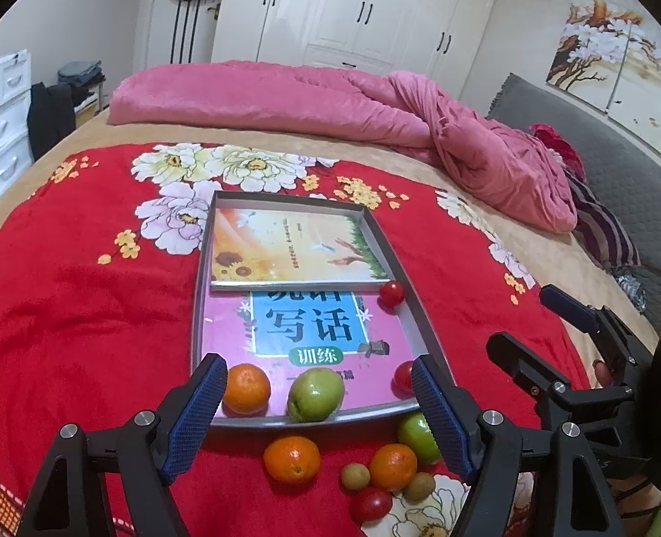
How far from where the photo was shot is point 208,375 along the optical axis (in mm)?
96

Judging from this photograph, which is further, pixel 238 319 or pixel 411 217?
pixel 411 217

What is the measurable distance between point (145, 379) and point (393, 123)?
81.1 cm

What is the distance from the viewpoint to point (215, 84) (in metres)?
0.629

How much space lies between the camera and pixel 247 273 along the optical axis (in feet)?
0.973

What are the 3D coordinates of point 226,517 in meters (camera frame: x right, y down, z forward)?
(-0.073, 0.177, 0.141)

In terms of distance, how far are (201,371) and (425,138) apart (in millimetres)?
875

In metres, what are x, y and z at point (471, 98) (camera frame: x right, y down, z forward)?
(1.456, -1.767, 2.389)

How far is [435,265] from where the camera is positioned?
0.407m

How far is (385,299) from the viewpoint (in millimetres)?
326

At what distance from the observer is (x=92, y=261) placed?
0.244 meters

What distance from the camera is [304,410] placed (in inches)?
7.48

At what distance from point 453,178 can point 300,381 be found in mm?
728

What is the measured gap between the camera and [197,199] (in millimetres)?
379

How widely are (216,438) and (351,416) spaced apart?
105 mm

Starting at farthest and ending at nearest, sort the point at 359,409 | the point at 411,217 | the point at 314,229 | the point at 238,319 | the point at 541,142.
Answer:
the point at 541,142 > the point at 411,217 > the point at 314,229 > the point at 238,319 > the point at 359,409

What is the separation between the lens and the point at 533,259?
1.807 ft

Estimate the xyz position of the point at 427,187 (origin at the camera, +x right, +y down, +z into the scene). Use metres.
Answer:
(0.213, -0.178, 0.601)

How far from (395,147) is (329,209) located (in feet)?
1.689

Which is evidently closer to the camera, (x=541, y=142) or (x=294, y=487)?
(x=294, y=487)

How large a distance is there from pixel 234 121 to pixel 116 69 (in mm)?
2620

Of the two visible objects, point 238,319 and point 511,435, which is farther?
point 238,319

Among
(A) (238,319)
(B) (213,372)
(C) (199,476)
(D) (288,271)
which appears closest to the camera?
(B) (213,372)
